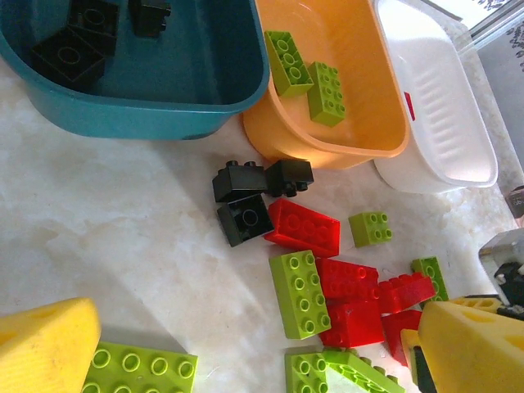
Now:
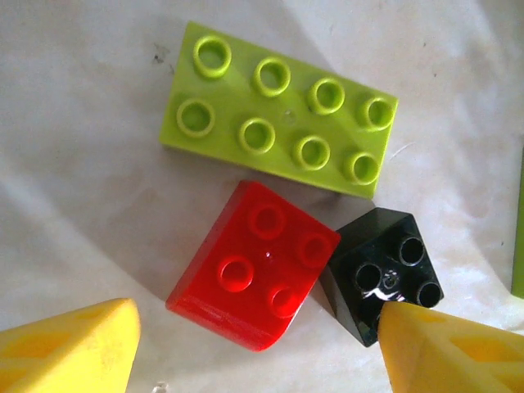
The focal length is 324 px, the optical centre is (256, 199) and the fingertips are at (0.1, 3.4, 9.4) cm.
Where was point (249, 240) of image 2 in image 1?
out of view
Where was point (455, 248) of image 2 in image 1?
out of view
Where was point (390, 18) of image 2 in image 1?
[201, 301]
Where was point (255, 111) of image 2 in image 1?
[122, 379]
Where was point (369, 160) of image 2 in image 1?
out of view
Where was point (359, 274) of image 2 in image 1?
out of view
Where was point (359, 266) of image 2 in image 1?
out of view
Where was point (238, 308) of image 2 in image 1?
out of view
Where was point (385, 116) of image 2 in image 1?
[190, 370]
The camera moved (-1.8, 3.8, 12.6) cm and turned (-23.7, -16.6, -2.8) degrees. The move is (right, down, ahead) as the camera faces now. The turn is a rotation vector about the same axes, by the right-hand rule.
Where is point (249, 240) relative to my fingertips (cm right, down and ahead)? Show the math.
In image 1: out of view, so can't triangulate
Estimated depth ≈ 8.7 cm
Right of the camera = (x - centre x) × depth / focal length = (249 - 256) × 8.7 / 324 = -0.2 cm
Down from the camera = (y - centre y) × depth / focal length = (240 - 199) × 8.7 / 324 = 1.1 cm
From the fingertips = (right, down, depth) - fingertips = (-0.2, 1.1, 8.7) - (0.1, 3.4, 9.4) = (-0.3, -2.3, -0.7) cm
Would the fingertips close on that exact spot? no
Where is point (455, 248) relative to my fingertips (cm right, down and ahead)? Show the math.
In image 1: out of view, so can't triangulate
Estimated depth ≈ 12.7 cm
Right of the camera = (x - centre x) × depth / focal length = (455 - 256) × 12.7 / 324 = 7.8 cm
Down from the camera = (y - centre y) × depth / focal length = (248 - 199) × 12.7 / 324 = 1.9 cm
From the fingertips = (right, down, depth) - fingertips = (7.8, 1.9, 12.7) - (0.1, 3.4, 9.4) = (7.7, -1.5, 3.3) cm
Would the fingertips close on that exact spot? no
